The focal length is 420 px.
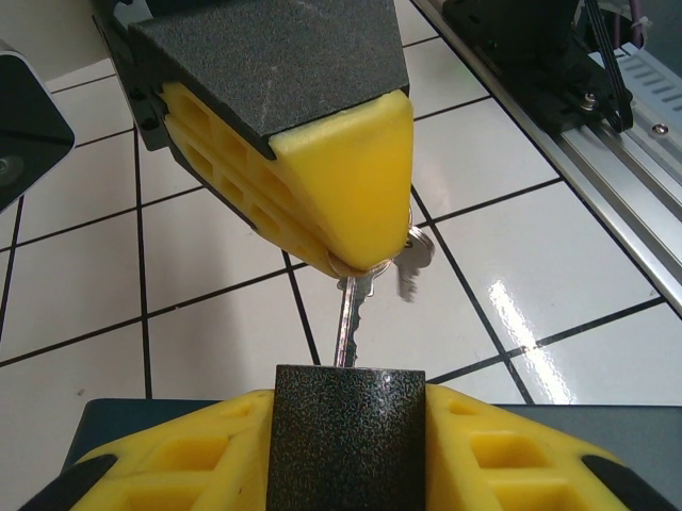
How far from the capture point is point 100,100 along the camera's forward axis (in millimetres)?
415

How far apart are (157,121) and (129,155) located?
262 millimetres

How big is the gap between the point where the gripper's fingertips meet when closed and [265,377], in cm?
16.0

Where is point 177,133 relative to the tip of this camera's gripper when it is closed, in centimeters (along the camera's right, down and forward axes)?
(-4.5, -6.8, 1.9)

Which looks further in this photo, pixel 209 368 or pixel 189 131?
pixel 209 368

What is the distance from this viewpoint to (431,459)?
0.270 feet

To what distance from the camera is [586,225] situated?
0.271 meters

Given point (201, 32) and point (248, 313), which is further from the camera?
point (248, 313)

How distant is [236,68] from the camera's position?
80 millimetres

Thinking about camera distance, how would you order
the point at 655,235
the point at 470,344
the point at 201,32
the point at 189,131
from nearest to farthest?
1. the point at 201,32
2. the point at 189,131
3. the point at 470,344
4. the point at 655,235

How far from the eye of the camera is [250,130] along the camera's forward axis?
0.079 meters

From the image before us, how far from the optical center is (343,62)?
8.6 centimetres

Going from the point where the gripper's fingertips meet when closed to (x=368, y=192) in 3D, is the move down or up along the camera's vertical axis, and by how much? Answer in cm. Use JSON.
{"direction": "up", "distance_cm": 4.8}

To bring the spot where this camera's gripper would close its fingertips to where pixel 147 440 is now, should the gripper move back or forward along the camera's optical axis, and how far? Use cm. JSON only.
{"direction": "back", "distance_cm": 2.4}

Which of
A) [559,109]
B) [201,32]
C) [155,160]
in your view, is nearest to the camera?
[201,32]

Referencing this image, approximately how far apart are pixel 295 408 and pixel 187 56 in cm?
7.3

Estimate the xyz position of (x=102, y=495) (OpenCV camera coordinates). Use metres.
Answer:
(-0.031, 0.032, 0.056)

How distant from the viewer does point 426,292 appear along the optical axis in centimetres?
26.0

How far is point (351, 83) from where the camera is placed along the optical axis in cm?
8.5

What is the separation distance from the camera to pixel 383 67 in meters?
0.088

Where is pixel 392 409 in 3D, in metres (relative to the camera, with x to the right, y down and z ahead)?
(0.011, 0.032, 0.089)

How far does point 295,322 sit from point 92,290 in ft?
0.492

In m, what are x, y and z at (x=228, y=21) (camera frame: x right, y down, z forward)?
(-0.021, -0.046, 0.081)

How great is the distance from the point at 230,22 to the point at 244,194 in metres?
0.042

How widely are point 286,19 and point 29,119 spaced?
7.8cm

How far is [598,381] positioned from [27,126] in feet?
0.869

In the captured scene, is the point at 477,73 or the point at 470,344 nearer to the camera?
the point at 470,344
